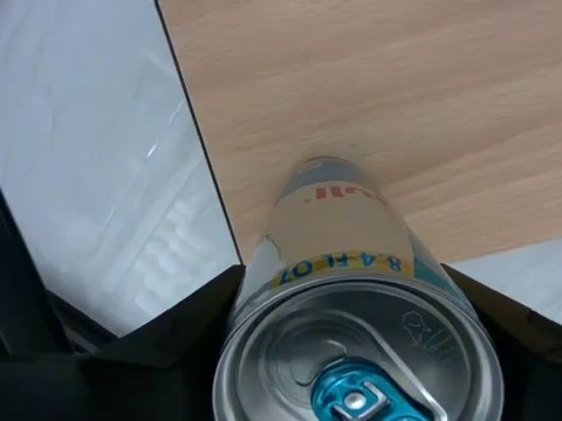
How far from the camera would you say the upright pale aluminium beverage can located at (351,310) is?
A: 4 centimetres
B: 7 centimetres
Answer: B
Tell which is farther away: the spot at (280,91) or the spot at (468,342).
A: the spot at (280,91)
B: the spot at (468,342)
Answer: A
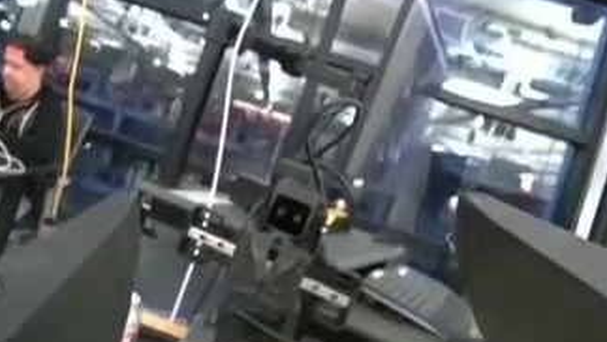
How far from the camera would you say the person located at (17,115) is?
A: 240 centimetres
B: 132 centimetres
Answer: A
Tell which is farther away: the spot at (124,153) or the spot at (185,123).
A: the spot at (124,153)
B: the spot at (185,123)
Answer: A
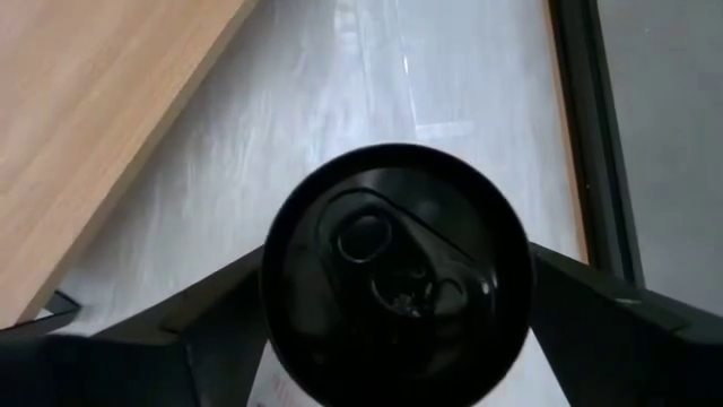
How far from the camera would you say the dark-topped can located at (394,271) is?
A: 6 centimetres
B: 9 centimetres
Answer: B
Tell which is farther away: the spot at (93,161) or the spot at (123,295).
A: the spot at (123,295)
B: the spot at (93,161)
Answer: A
